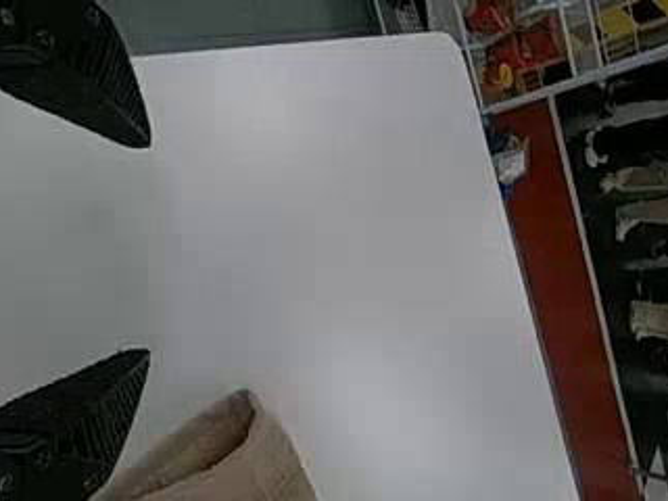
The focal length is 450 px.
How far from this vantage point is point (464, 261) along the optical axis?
48.3 centimetres

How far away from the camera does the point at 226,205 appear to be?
0.974 ft

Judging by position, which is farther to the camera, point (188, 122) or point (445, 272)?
point (445, 272)

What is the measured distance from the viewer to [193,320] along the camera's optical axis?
275 mm

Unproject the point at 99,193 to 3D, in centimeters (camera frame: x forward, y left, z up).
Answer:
(24.5, 12.9, 3.2)

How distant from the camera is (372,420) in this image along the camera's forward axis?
1.221 feet

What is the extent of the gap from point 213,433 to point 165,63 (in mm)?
226

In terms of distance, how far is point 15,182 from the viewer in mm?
218

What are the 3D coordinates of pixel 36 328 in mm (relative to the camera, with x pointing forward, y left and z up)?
(220, 148, -39)

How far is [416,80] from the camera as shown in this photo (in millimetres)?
453

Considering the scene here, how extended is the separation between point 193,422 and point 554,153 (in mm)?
3046

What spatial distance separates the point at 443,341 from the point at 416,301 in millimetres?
57

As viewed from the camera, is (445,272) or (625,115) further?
(625,115)

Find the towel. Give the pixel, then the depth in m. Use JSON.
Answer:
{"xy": [268, 460], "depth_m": 0.272}

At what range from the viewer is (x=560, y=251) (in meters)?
2.788

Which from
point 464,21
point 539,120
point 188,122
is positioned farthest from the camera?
point 539,120

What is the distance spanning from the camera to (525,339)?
55.9 centimetres

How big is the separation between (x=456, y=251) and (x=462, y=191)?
0.069 m
